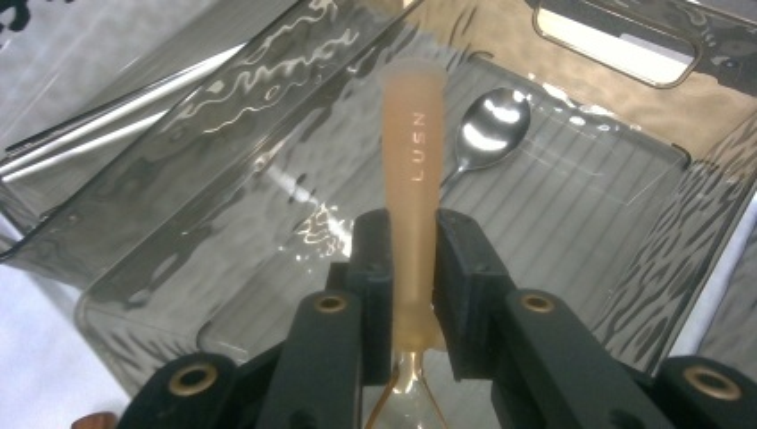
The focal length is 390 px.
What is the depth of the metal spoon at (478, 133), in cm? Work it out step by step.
Real size ≈ 3.1 cm
Edge pixels: (463, 118), (502, 157)
Size in pixels = √((502 - 463)² + (157 - 118)²) = 55 px
Depth = focal length × real size / size in pixels = 390 × 3.1 / 55 = 22.0 cm
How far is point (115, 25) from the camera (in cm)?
26.6
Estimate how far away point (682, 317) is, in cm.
11.4
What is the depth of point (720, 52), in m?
0.18
